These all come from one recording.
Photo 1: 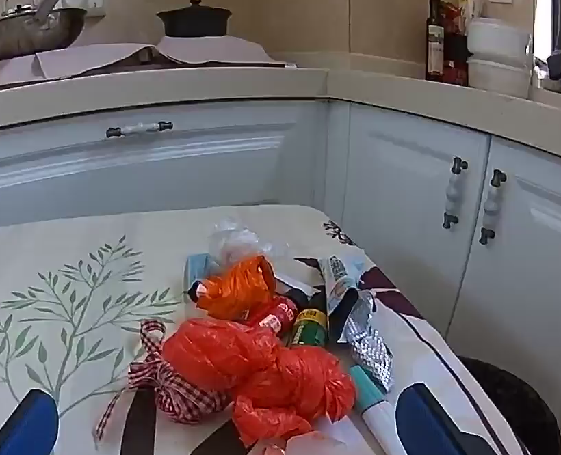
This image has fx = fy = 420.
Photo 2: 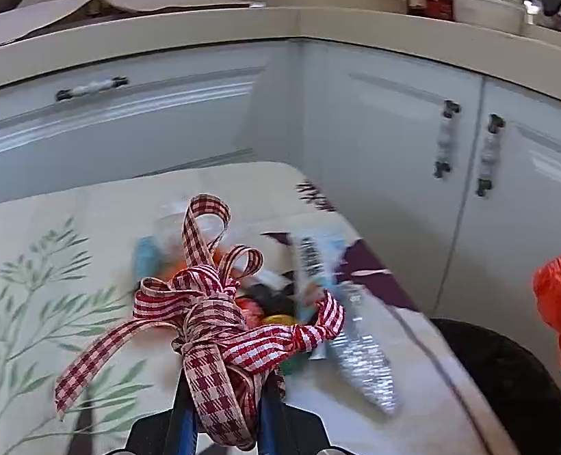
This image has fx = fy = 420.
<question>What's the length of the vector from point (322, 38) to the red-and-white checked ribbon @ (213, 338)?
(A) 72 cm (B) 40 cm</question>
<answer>(A)</answer>
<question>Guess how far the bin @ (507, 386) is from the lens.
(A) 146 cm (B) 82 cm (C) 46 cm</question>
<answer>(C)</answer>
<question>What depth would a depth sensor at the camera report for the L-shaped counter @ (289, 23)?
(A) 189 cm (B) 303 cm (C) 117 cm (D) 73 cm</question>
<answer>(D)</answer>
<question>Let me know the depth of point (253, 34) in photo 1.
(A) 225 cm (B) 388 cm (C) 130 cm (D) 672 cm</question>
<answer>(C)</answer>
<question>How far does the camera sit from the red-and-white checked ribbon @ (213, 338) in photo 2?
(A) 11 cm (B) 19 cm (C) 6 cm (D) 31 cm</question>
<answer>(A)</answer>
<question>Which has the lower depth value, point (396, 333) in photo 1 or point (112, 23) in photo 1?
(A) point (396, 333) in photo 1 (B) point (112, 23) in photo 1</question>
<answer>(A)</answer>
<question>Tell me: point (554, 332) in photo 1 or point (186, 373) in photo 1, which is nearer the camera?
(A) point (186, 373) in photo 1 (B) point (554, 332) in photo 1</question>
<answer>(A)</answer>
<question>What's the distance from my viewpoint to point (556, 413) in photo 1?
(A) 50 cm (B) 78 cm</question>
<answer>(A)</answer>
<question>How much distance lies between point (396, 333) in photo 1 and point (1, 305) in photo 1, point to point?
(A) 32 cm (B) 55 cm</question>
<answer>(A)</answer>
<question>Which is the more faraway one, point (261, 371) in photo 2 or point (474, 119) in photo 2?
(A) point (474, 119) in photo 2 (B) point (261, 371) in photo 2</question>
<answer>(A)</answer>
